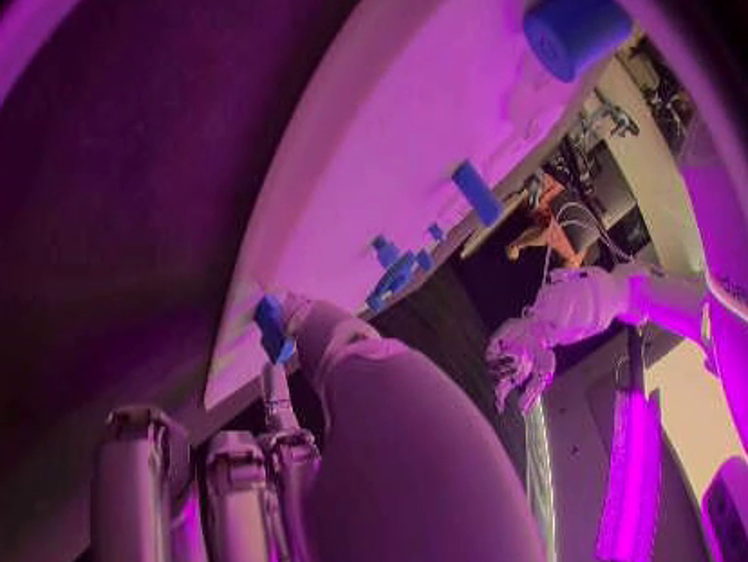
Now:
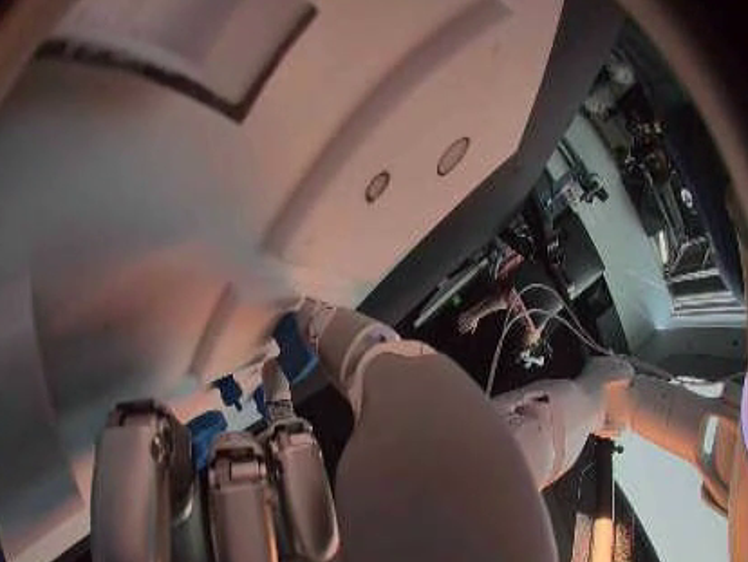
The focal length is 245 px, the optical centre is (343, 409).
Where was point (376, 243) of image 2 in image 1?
[501, 170]
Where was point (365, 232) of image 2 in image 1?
[503, 164]
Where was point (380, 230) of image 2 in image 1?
[505, 164]
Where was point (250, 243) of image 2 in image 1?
[486, 161]
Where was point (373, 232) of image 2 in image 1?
[504, 165]
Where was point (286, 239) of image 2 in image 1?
[492, 162]
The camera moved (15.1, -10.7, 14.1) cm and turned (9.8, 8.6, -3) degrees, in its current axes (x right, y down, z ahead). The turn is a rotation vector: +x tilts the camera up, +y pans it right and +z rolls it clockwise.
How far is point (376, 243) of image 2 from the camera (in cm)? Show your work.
In image 1: (501, 170)
Lens distortion: too large to triangulate
Estimated depth ≈ 13.1 cm
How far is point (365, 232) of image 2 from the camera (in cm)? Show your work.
In image 1: (503, 164)
Lens distortion: too large to triangulate
Estimated depth ≈ 11.2 cm
